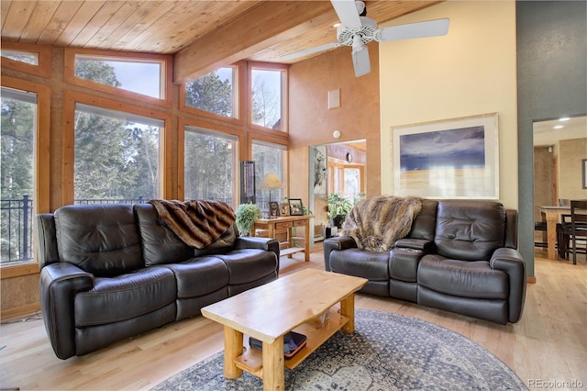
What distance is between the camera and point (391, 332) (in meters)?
2.32

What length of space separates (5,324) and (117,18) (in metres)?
2.93

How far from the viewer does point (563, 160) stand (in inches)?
255

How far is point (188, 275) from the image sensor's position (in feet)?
8.09

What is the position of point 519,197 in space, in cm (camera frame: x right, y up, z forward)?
(290, -3, 368)

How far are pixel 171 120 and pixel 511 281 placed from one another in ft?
13.9

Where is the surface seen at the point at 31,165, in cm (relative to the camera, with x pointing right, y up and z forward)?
(-260, 30, 286)

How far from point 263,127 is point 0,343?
173 inches

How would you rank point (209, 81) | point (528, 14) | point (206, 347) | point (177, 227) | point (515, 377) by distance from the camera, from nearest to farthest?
point (515, 377) < point (206, 347) < point (177, 227) < point (528, 14) < point (209, 81)

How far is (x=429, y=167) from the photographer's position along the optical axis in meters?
4.14

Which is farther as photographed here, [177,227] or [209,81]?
[209,81]

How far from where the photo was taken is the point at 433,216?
3.49 meters

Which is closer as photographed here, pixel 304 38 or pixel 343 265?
pixel 343 265

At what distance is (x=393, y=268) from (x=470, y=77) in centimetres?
280

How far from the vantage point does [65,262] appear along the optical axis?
236 cm

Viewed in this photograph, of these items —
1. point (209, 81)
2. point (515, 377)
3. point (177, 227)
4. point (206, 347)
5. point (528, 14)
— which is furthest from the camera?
point (209, 81)

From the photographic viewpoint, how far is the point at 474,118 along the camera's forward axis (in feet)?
12.4

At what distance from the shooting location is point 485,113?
372 centimetres

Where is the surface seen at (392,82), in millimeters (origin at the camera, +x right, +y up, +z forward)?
(1523, 1749, 4434)

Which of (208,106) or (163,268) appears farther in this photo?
(208,106)

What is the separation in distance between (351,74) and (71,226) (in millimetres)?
4687

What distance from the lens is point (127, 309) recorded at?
209 centimetres

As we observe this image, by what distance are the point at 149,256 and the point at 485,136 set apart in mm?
4232
